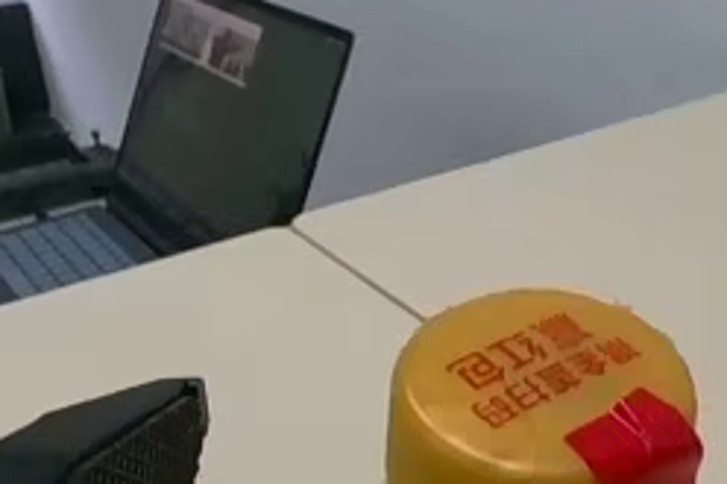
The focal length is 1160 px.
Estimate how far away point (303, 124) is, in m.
0.789
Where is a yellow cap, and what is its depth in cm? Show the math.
Pixel: (520, 385)
Endpoints: (387, 453), (694, 470)
Size in pixels = sqrt((694 - 387)^2 + (470 - 453)^2) = 307 px
Physical size ≈ 2.5 cm
Distance from the camera = focal length * physical size / size in pixels = 1160 * 2.5 / 307 = 9.4 cm
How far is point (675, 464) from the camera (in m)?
0.093
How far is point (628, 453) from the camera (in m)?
0.091
